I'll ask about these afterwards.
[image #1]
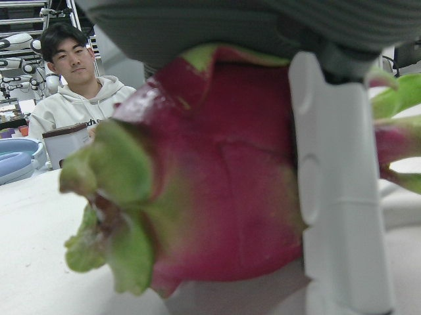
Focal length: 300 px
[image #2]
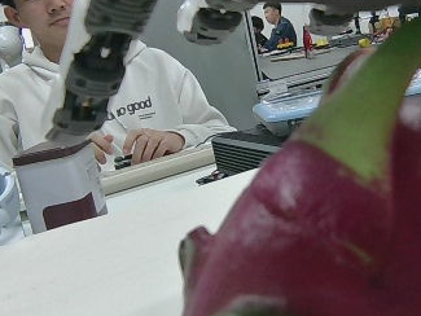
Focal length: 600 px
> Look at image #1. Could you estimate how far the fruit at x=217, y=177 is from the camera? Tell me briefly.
Looks like 83 mm.
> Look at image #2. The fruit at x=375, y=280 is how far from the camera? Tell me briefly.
Maybe 94 mm.
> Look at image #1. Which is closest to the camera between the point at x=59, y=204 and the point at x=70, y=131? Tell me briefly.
the point at x=59, y=204
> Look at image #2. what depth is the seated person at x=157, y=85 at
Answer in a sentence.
It's 1463 mm away.
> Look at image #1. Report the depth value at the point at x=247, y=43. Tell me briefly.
84 mm, roughly.
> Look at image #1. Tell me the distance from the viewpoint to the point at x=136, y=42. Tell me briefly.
89 mm from the camera.
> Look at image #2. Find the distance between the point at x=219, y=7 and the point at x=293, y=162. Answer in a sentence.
I'd say 115 mm.
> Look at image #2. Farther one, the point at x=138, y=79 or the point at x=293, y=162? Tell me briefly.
Looks like the point at x=138, y=79.
